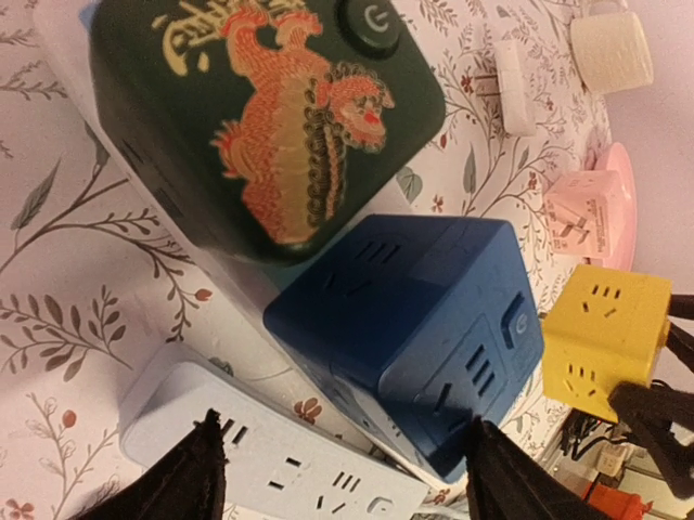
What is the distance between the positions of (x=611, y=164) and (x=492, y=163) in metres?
0.260

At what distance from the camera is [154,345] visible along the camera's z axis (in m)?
0.124

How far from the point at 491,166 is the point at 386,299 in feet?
0.613

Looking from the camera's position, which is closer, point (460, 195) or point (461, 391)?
point (461, 391)

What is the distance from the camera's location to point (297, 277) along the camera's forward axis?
0.118 metres

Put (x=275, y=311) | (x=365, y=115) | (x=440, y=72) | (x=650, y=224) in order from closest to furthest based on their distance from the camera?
(x=365, y=115), (x=275, y=311), (x=440, y=72), (x=650, y=224)

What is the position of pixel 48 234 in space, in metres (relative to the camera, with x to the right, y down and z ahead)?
(-0.102, -0.007, 0.099)

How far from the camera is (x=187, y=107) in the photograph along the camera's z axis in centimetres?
4.5

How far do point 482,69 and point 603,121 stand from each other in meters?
0.318

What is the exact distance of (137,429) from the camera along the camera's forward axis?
0.097 meters

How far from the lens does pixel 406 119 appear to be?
68mm

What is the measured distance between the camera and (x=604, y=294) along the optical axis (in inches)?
6.18

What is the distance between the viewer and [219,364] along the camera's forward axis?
0.140 m

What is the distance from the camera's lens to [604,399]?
0.472 ft

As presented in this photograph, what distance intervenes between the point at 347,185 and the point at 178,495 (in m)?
0.073

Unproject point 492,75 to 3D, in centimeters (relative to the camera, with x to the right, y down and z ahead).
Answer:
(10.8, -13.1, 23.2)

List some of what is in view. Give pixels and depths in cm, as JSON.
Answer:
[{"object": "dark green cube", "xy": [260, 120], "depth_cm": 5.1}, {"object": "blue cube", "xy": [411, 314], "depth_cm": 7.9}]

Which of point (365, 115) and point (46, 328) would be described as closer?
point (365, 115)
